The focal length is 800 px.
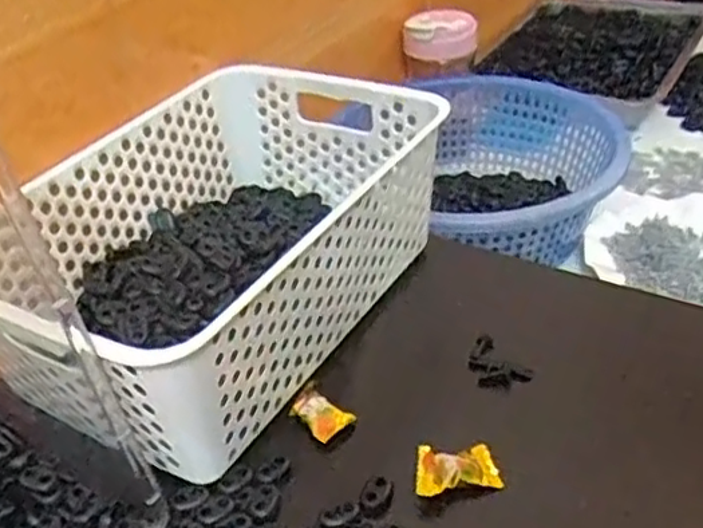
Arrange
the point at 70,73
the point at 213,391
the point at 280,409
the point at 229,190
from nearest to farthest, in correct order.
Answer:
the point at 213,391 → the point at 280,409 → the point at 70,73 → the point at 229,190

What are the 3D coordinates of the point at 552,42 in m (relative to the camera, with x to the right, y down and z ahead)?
(0.258, -0.285, 1.041)

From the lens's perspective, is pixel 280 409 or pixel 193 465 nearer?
pixel 193 465

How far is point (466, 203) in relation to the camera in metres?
0.775

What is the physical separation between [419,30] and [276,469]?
0.566m

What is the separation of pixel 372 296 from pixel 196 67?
234mm

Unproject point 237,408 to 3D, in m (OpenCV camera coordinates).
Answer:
(-0.061, 0.077, 0.425)

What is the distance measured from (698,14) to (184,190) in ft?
2.696

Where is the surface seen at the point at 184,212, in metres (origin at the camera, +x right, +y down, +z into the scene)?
(-0.130, -0.040, 0.616)

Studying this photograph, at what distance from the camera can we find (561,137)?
0.823 m

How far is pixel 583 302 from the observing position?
1.817 ft

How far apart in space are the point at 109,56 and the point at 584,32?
721mm

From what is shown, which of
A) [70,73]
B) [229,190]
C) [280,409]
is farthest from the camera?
[229,190]

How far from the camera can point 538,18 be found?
116.5cm

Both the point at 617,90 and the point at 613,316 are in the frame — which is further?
the point at 617,90

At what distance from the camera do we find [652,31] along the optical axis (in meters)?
1.018

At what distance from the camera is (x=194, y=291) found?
0.488 metres

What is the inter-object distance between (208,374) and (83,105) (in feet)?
0.822

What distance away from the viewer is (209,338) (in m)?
0.382

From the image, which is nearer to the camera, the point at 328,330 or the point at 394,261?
the point at 328,330

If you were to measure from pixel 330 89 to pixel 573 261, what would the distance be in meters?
0.276

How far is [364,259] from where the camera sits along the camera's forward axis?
1.680ft

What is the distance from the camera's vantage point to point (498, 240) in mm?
664
